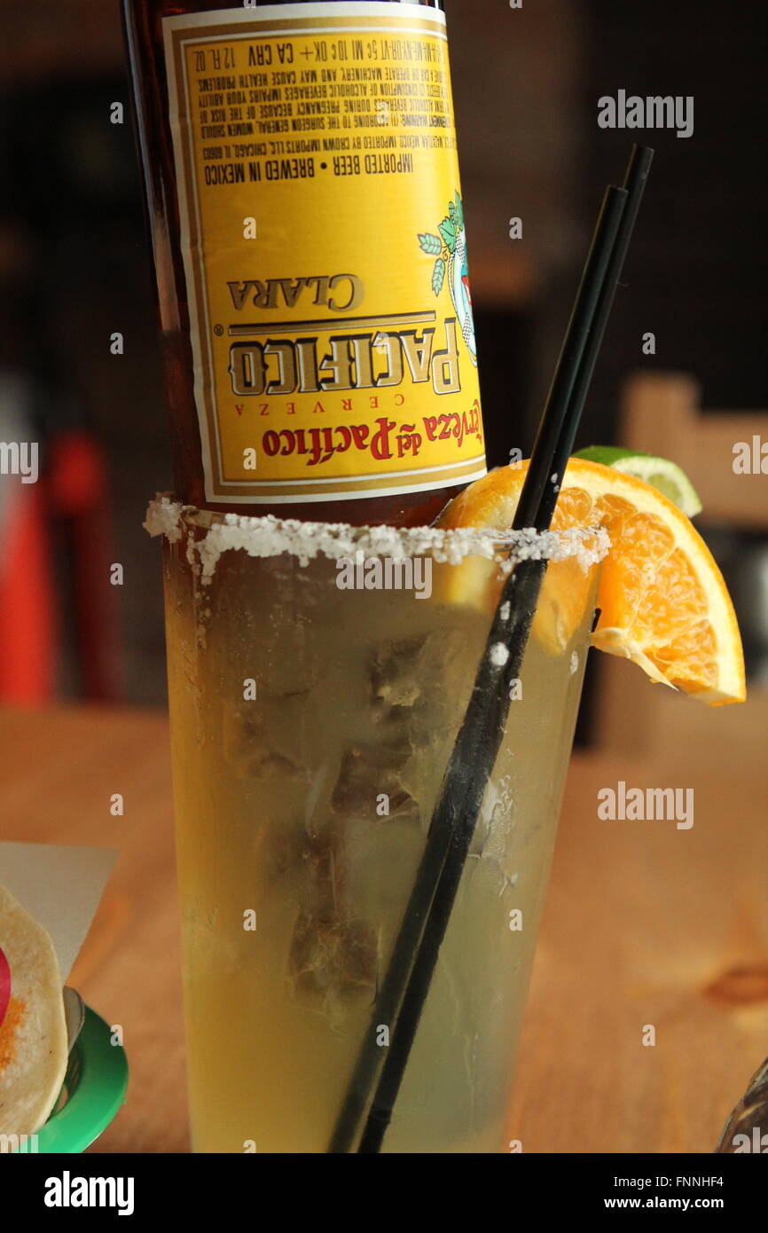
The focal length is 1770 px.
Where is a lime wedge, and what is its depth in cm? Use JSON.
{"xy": [648, 474], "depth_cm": 39.1}
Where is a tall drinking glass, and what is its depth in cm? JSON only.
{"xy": [351, 812], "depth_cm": 33.4}
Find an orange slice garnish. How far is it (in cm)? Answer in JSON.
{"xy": [634, 577], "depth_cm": 34.9}
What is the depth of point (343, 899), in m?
0.335
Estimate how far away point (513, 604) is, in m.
0.327
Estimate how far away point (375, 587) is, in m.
0.325
